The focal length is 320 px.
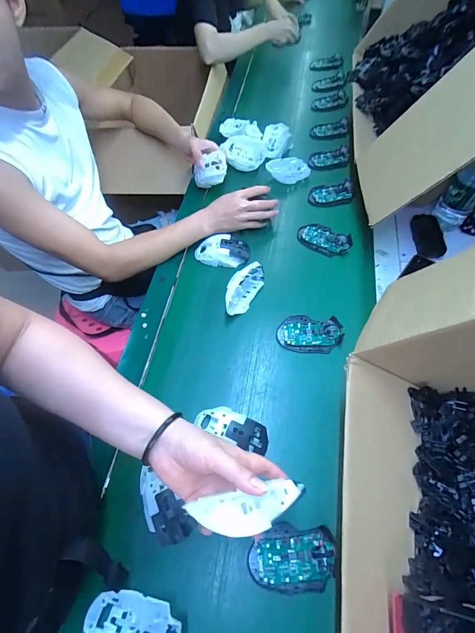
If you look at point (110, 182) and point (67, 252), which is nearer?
point (67, 252)

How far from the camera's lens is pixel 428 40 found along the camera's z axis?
28.84 inches

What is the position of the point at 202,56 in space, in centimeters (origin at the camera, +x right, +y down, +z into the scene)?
(-12.4, -92.2, 112.3)

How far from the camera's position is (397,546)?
1.226 ft

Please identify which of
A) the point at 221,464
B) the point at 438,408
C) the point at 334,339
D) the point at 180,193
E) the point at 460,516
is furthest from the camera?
the point at 180,193

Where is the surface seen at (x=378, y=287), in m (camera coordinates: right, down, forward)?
(0.281, -0.058, 0.632)

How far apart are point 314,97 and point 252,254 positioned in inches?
26.04

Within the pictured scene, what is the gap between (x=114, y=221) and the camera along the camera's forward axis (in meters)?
0.864

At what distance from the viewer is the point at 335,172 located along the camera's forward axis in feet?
2.661

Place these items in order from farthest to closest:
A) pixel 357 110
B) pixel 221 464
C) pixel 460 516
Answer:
pixel 357 110
pixel 460 516
pixel 221 464

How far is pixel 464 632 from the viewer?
31.1 centimetres

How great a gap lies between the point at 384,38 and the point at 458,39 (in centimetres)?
19.3

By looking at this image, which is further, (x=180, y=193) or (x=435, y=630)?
(x=180, y=193)

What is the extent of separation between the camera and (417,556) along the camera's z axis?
0.364 m

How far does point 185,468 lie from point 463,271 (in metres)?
0.403

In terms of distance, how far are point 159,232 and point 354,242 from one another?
0.415m

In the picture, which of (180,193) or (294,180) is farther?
(180,193)

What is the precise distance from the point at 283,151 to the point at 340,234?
1.121 ft

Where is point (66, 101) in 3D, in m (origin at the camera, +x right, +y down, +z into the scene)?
(-0.374, -0.469, 0.693)

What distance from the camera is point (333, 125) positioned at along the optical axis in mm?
892

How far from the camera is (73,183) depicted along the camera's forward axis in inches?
27.28

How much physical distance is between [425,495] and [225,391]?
0.310 metres

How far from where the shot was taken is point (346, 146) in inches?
32.73
